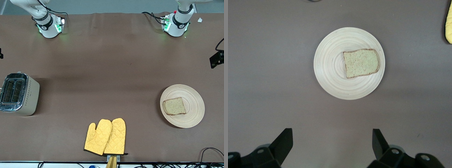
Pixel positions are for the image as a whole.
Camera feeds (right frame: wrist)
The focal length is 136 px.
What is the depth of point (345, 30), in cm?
54.8
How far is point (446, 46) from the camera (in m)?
0.55
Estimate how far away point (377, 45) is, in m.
0.55
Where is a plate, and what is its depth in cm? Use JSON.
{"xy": [329, 70], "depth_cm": 60.5}
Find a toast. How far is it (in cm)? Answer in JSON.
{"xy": [361, 63], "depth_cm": 56.8}
